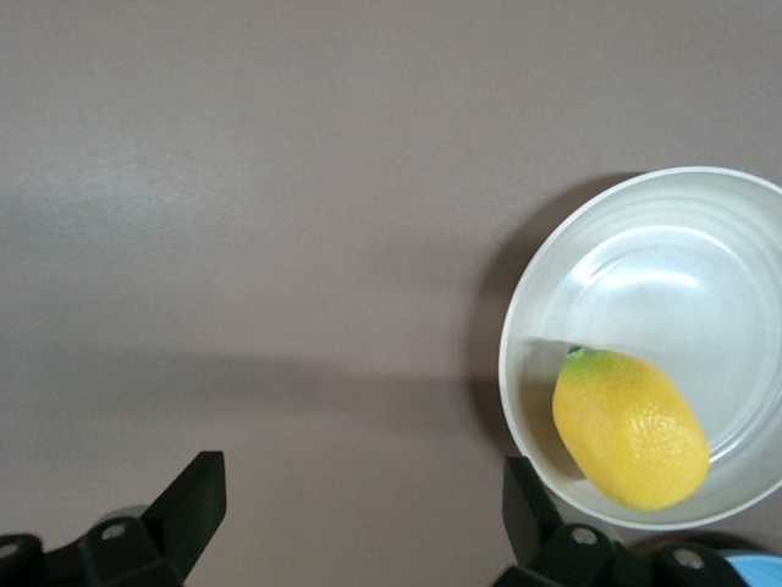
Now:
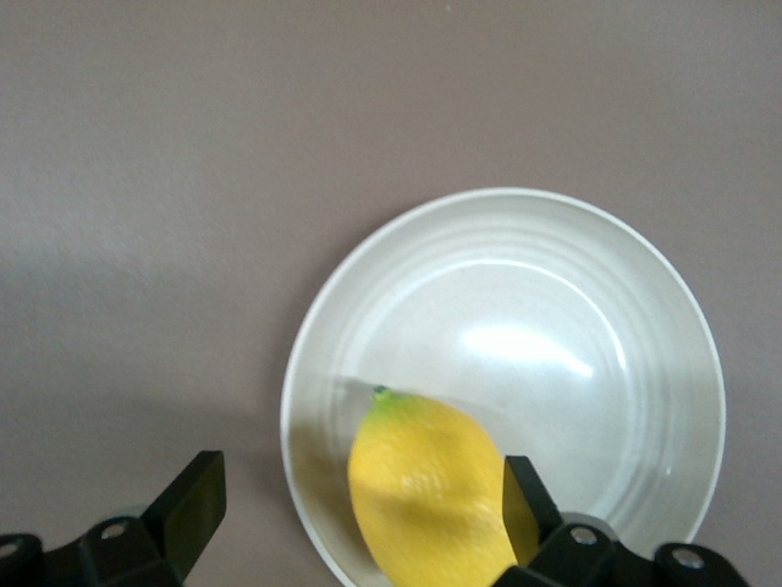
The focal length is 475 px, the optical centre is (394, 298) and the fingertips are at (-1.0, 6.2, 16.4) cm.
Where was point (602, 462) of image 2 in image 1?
[742, 383]
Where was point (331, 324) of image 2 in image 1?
[524, 299]
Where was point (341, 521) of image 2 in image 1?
[531, 429]
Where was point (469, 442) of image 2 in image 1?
[661, 386]
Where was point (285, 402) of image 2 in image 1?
[501, 364]
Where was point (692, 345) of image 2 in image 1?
out of view
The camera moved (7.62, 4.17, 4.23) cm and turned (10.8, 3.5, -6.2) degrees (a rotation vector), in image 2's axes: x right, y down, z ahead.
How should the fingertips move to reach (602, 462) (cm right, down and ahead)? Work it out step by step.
Same point in image 1: (742, 383)
Lens distortion: small
Without the rotation = (742, 383) rotated by (-10.8, -3.5, 6.2) degrees = (702, 511)
Parallax in x = 702 - 602 = 100 px
Pixels from centre = 702 - 394 = 308 px
Depth = (focal length * move right - pixels from centre * move ahead) / parallax = (475 * 7.62 - 308 * 4.23) / 100 = (3619.5 - 1302.84) / 100 = 2316.66 / 100 = 23.2 cm
Right of the camera: about 10.3 cm
Down from the camera: about 8.1 cm
Offset = (right, down, depth) - fingertips = (10.3, 8.1, 23.2) - (-1.0, 6.2, 16.4) = (11.3, 1.9, 6.8) cm
Would closing now pinch that exact spot? no
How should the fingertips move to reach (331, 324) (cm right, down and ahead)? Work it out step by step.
Same point in image 1: (524, 299)
Lens distortion: small
Without the rotation = (524, 299) rotated by (-10.8, -3.5, 6.2) degrees = (490, 402)
Parallax in x = 490 - 331 = 159 px
Pixels from centre = 490 - 394 = 96 px
Depth = (focal length * move right - pixels from centre * move ahead) / parallax = (475 * 7.62 - 96 * 4.23) / 159 = (3619.5 - 406.08) / 159 = 3213.42 / 159 = 20.2 cm
Right of the camera = (x - centre x) * depth / focal length = (331 - 394) * 20.2 / 475 = -2.7 cm
Down from the camera = (y - centre y) * depth / focal length = (324 - 298) * 20.2 / 475 = 1.1 cm
Offset = (right, down, depth) - fingertips = (-2.7, 1.1, 20.2) - (-1.0, 6.2, 16.4) = (-1.7, -5.1, 3.8) cm
Would closing now pinch that exact spot? no
